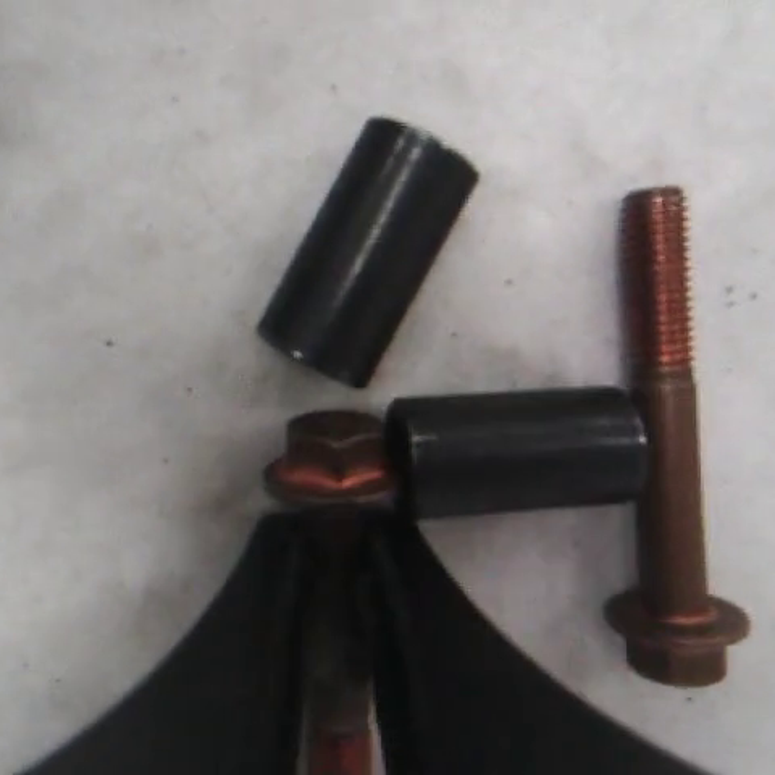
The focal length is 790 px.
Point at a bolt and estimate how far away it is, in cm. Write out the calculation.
Location: (678, 630)
Edges: (621, 239), (687, 684)
Apparent span = √((687 − 621)² + (684 − 239)²) = 450 px
True span ≈ 6.6 cm
Depth = focal length × true span ÷ apparent span = 790 × 6.6 ÷ 450 = 11.6 cm
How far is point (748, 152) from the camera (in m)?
0.12
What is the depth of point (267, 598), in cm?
9.1
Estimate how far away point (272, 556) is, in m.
0.10
